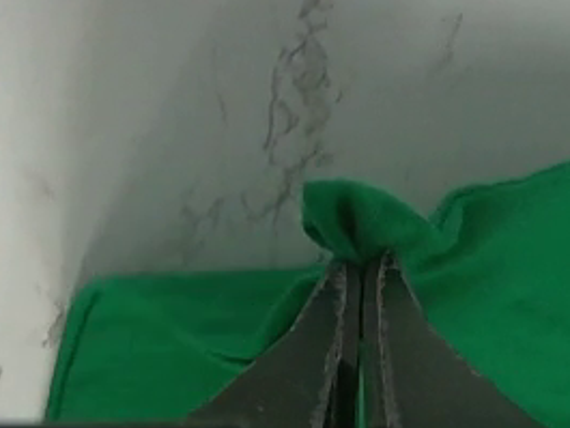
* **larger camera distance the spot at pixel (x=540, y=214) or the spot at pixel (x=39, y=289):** the spot at pixel (x=540, y=214)
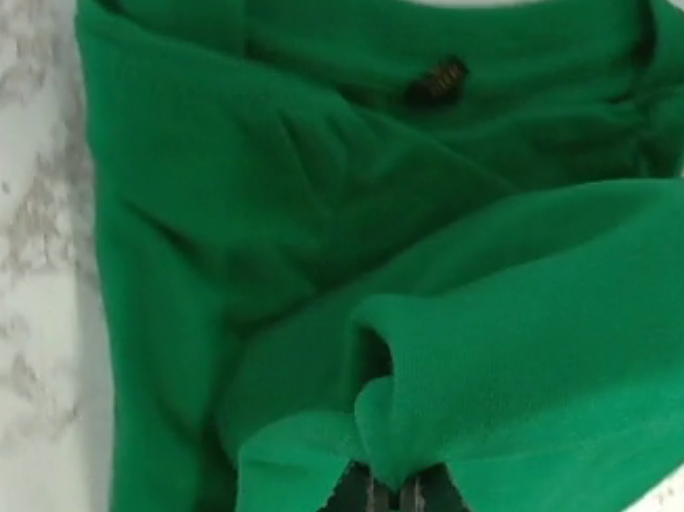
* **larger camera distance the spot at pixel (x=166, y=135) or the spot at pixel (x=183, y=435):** the spot at pixel (x=183, y=435)
